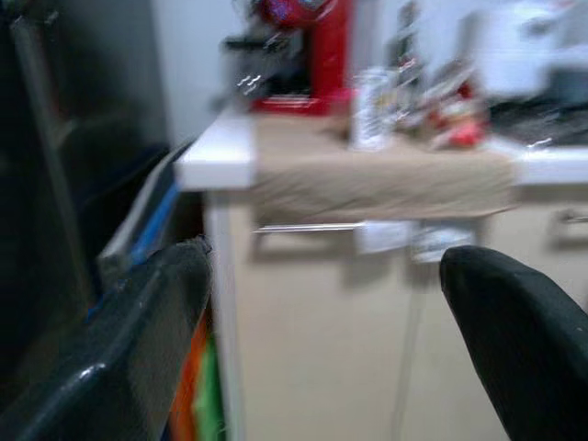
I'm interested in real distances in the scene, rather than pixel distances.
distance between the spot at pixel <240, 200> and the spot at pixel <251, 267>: 10.7 cm
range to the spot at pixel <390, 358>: 64.2 cm
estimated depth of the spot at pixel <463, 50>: 81.7 cm
